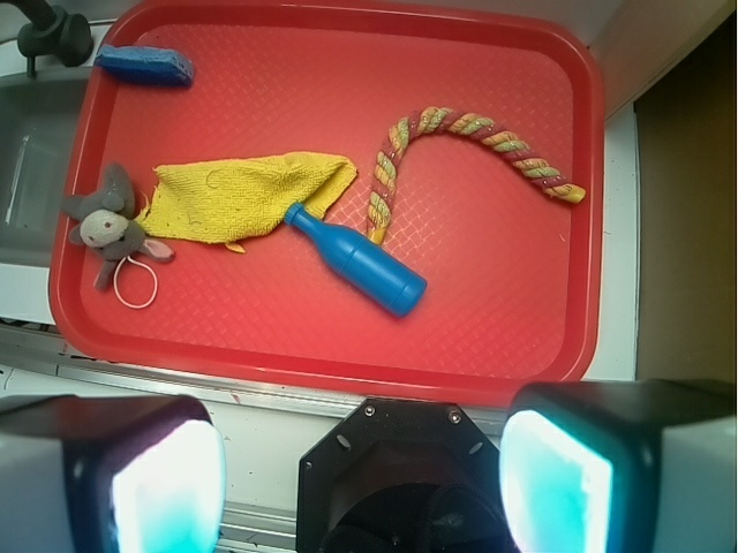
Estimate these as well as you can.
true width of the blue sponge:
31 millimetres.
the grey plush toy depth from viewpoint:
269 millimetres.
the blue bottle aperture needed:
31 millimetres.
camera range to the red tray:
285 millimetres.
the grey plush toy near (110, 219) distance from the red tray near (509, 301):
301 millimetres.
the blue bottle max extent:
114 millimetres.
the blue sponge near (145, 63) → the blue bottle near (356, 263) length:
240 millimetres.
